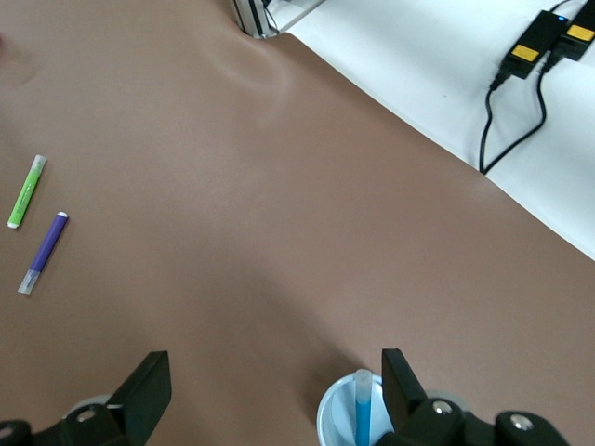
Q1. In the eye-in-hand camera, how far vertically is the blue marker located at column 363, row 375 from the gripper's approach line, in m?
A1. down: 0.098

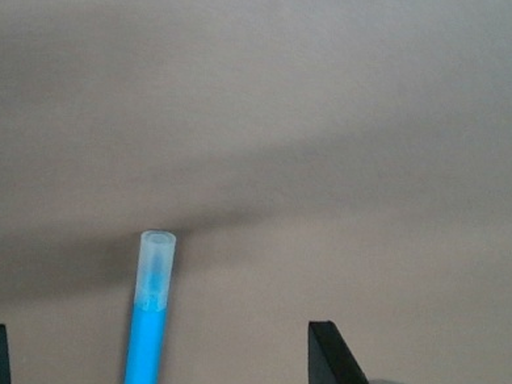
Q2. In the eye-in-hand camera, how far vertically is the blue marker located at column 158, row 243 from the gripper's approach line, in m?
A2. up: 0.010

